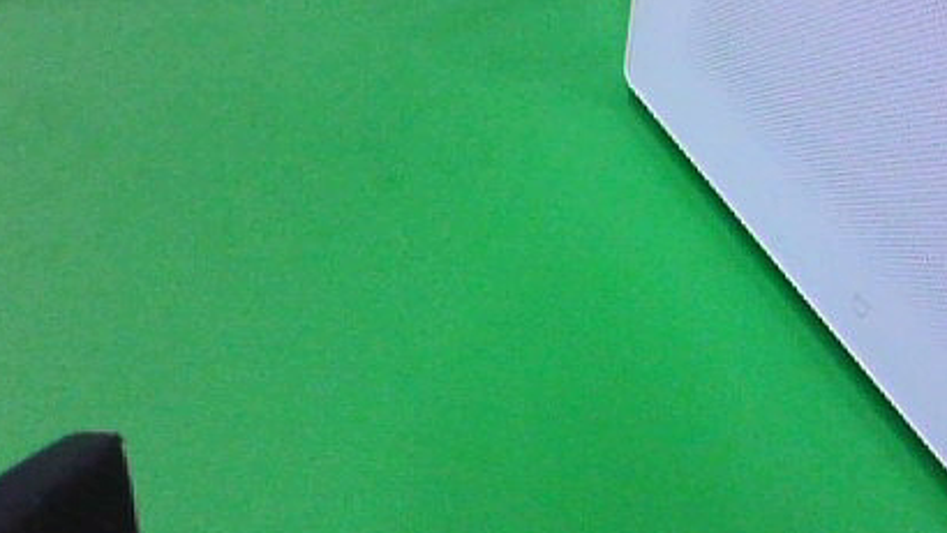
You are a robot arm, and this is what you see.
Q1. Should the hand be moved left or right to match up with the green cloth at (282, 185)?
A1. left

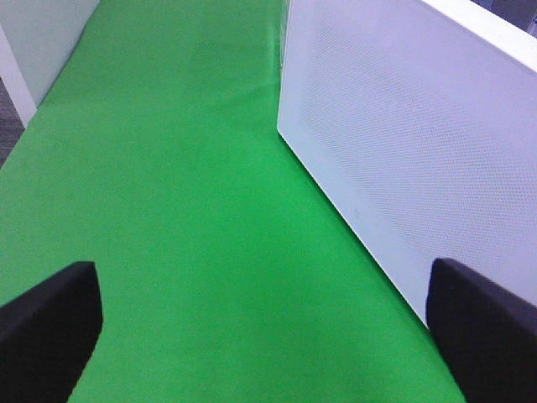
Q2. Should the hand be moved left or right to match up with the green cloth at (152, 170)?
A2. left

